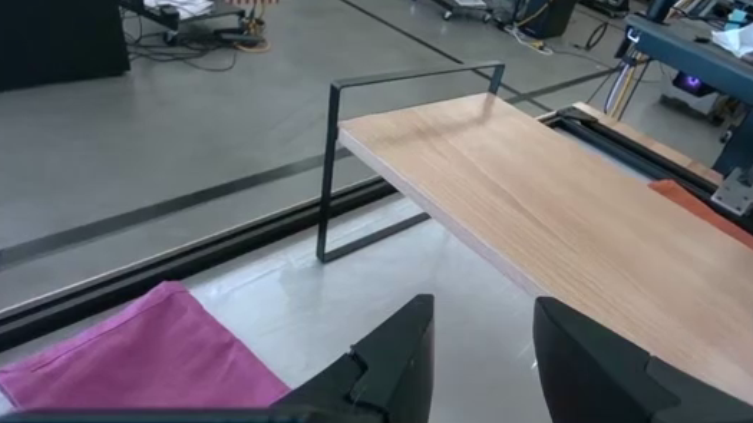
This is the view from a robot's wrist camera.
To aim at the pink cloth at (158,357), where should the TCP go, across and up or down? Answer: Left: 0.214 m, down: 0.139 m
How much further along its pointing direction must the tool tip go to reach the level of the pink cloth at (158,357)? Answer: 0.180 m
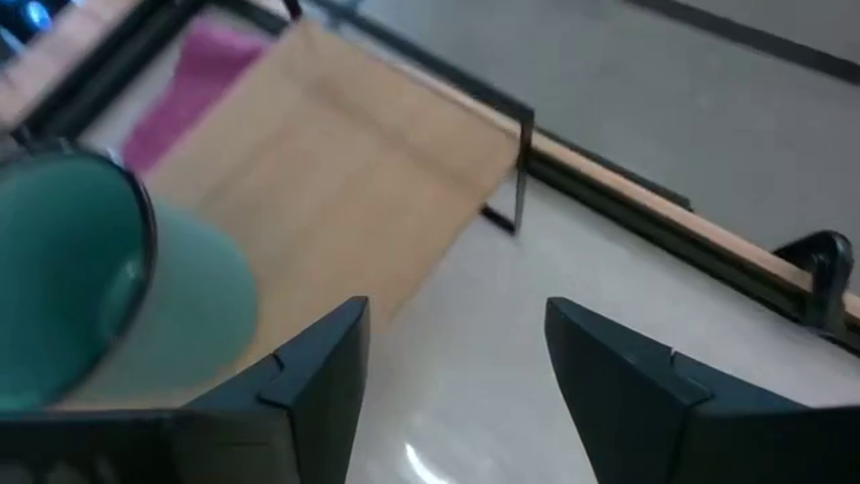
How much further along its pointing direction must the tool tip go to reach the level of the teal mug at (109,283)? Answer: 0.118 m
